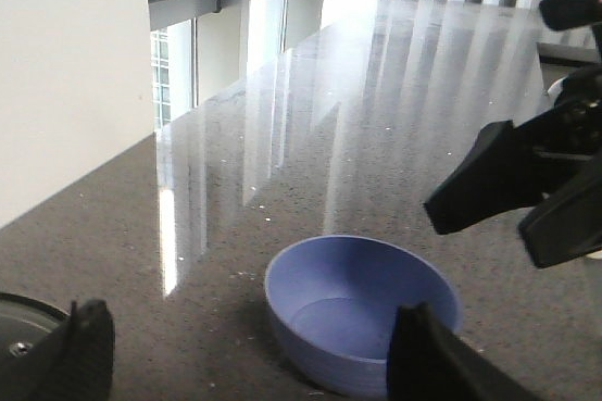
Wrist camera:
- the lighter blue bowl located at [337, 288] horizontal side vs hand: Right.
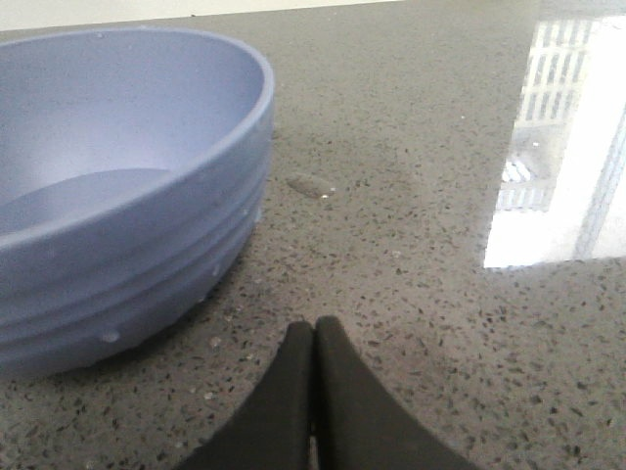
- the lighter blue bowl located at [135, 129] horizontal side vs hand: Left.
